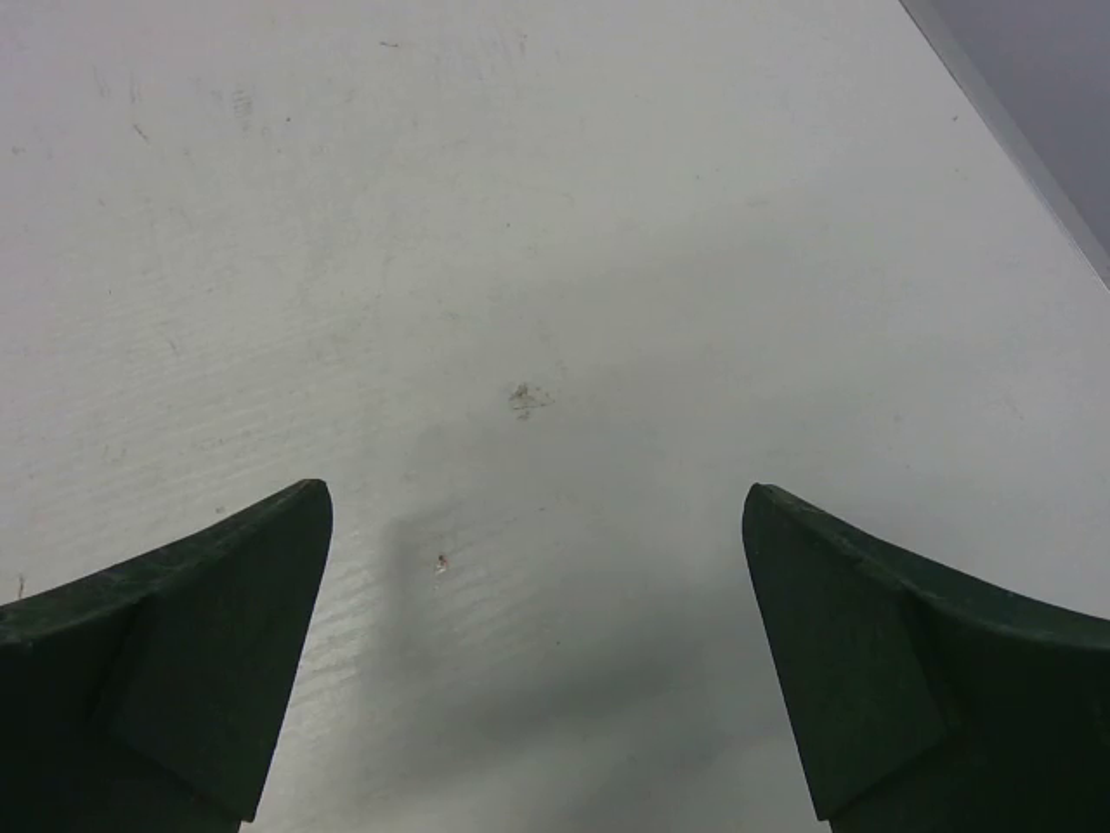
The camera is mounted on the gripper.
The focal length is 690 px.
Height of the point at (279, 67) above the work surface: 0.00 m
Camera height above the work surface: 0.19 m
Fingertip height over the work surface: 0.04 m
